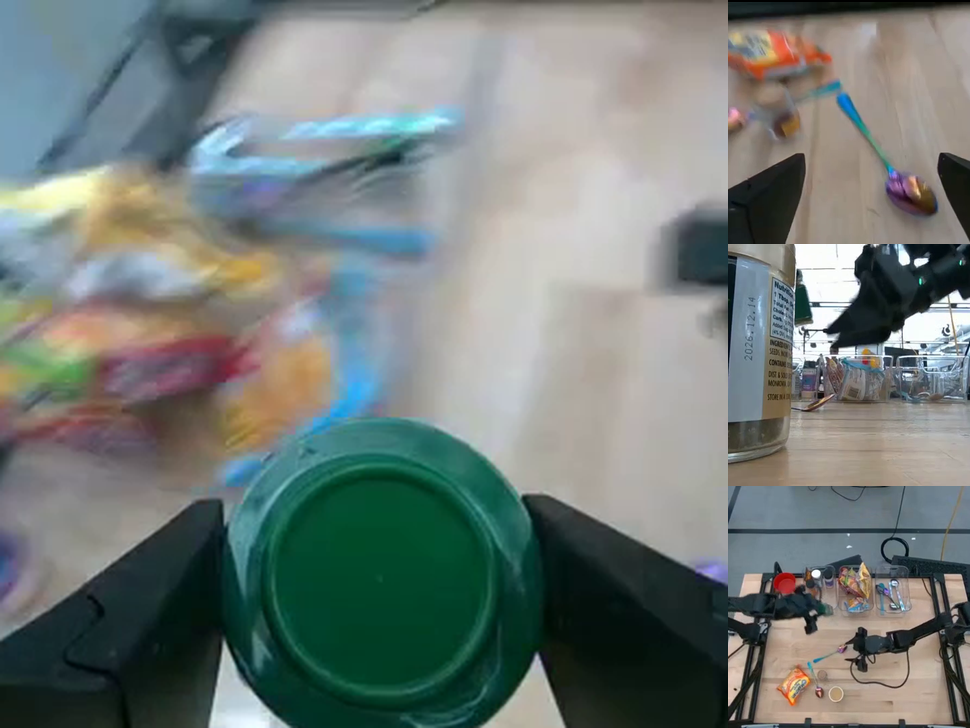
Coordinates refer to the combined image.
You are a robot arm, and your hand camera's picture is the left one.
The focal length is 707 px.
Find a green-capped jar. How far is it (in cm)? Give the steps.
Location: (383, 587)
Edges: (223, 586), (542, 586)
Size in pixels = 542 - 223 = 319 px
Real size ~ 4.0 cm
Depth = focal length * real size / size in pixels = 707 * 4.0 / 319 = 8.9 cm
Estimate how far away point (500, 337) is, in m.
0.416
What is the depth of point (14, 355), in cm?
35.1
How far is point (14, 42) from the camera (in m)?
2.453
